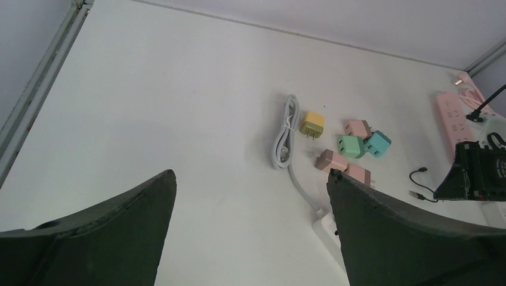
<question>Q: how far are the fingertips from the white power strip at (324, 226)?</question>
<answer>approximately 30.0 cm</answer>
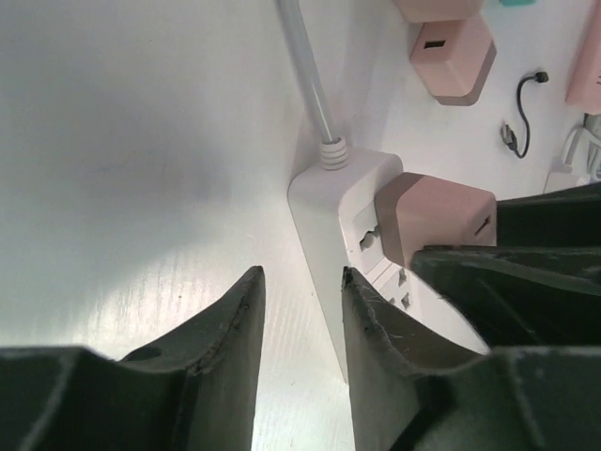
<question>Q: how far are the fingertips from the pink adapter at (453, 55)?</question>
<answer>approximately 14.6 cm</answer>
